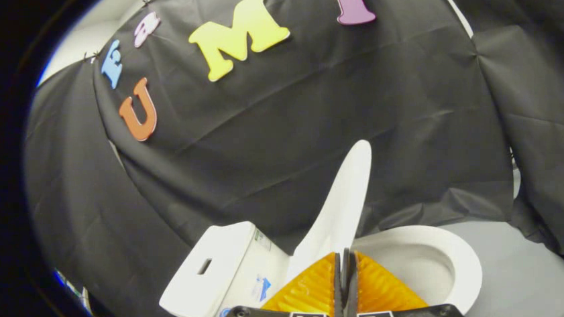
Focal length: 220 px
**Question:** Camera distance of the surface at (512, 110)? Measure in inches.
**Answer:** 14.8 in

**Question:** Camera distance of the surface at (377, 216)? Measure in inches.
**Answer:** 40.1 in

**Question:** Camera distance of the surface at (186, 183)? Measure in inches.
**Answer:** 45.0 in

